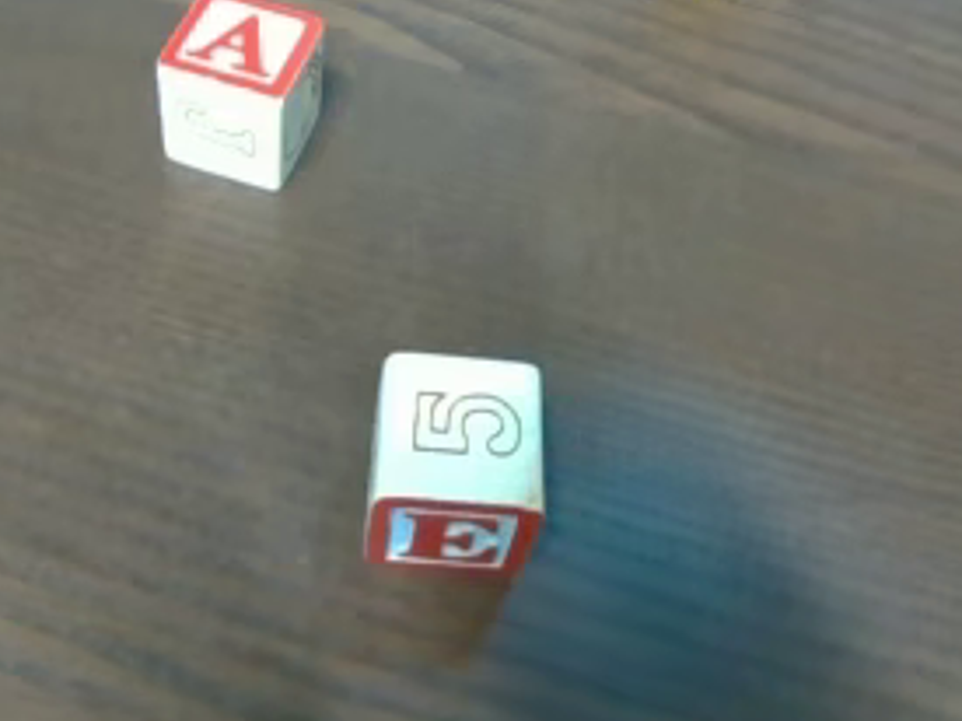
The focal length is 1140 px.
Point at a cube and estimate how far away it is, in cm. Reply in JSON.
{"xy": [239, 64], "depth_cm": 25.1}
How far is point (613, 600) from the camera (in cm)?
22.3
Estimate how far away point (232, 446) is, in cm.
23.1
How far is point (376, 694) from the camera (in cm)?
20.5
